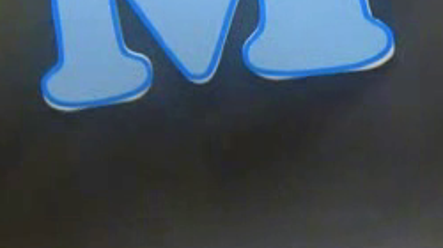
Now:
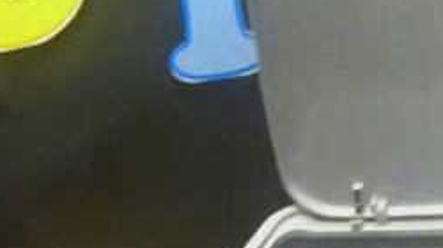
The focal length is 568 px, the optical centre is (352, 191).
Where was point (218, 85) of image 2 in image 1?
[96, 112]
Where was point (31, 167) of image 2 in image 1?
out of view
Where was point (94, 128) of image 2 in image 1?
out of view
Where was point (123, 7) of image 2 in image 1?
out of view
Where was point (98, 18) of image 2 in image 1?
out of view
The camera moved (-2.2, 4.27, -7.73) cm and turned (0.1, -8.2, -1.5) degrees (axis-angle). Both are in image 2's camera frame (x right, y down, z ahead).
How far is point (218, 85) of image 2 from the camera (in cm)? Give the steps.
Same point in image 1: (96, 112)
Lens distortion: too large to triangulate
Depth ≈ 62.3 cm
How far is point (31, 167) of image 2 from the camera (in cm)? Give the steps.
Same point in image 1: out of view, so can't triangulate
Depth ≈ 69.1 cm
